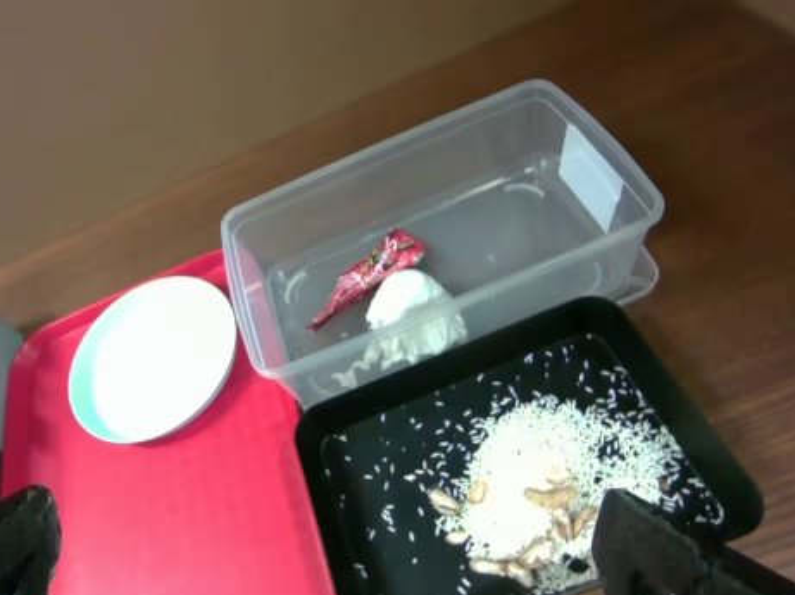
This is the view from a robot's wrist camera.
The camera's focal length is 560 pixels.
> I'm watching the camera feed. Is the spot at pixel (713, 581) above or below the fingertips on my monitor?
Below.
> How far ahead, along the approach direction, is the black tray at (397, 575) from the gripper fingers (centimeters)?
21.2 cm.
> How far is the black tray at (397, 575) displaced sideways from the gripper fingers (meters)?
Right: 0.050 m.
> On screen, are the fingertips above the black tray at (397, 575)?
Yes.
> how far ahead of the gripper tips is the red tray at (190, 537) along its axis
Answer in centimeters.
26.7 cm.
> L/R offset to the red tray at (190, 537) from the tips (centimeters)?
Left: 11.3 cm.
